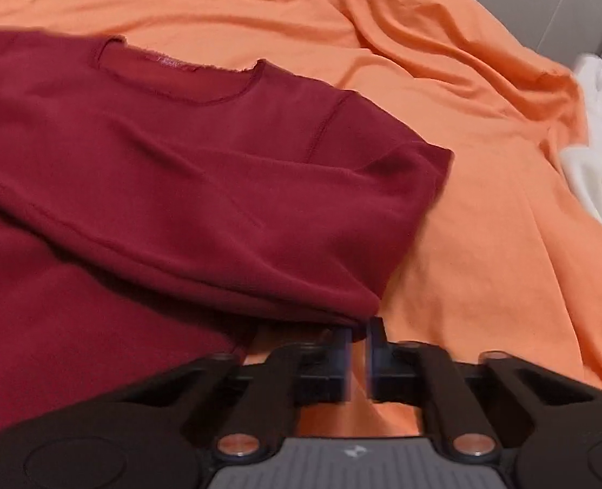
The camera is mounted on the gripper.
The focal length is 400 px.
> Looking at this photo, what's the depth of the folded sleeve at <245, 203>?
Approximately 20 cm
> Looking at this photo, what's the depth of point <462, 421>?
Approximately 6 cm
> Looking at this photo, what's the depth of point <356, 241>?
Approximately 19 cm
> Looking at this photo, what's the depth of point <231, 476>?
Approximately 5 cm
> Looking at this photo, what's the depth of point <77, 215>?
Approximately 17 cm
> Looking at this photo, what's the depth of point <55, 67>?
Approximately 28 cm
